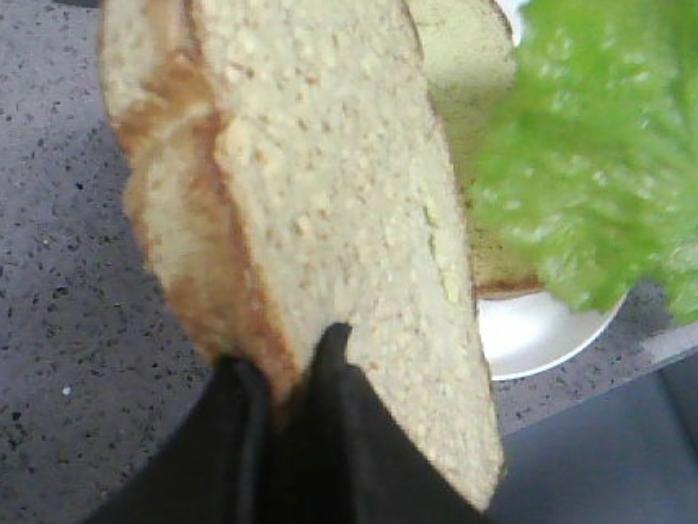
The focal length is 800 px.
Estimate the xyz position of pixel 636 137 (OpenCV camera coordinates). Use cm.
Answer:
(9.7, -4.2, 27.9)

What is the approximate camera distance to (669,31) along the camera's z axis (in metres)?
0.271

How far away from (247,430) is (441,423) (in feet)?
0.245

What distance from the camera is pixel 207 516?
0.076 m

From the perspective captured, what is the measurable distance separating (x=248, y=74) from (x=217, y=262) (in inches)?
1.16

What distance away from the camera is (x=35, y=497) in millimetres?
241

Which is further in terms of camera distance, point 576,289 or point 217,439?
point 576,289

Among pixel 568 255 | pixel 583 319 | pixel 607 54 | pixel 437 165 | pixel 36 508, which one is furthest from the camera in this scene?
pixel 583 319

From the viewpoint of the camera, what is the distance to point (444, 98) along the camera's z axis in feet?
1.026

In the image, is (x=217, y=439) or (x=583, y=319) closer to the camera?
(x=217, y=439)

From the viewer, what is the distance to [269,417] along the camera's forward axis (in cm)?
11.0

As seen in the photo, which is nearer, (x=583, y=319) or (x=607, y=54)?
(x=607, y=54)

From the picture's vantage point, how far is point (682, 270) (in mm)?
305

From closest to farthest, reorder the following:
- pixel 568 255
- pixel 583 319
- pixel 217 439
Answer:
pixel 217 439 < pixel 568 255 < pixel 583 319

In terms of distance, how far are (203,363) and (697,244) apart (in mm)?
182

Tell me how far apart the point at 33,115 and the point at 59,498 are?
0.129 meters

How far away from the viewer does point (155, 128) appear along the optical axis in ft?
0.374

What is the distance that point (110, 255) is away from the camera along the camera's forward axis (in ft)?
0.891

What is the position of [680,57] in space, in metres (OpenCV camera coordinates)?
(0.109, -0.068, 0.272)

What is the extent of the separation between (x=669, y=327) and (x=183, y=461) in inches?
12.57

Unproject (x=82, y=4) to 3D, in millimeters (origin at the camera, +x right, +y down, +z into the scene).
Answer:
(-100, -97, 293)

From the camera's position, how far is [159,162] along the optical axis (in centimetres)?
11.4

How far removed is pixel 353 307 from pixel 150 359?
0.149 meters
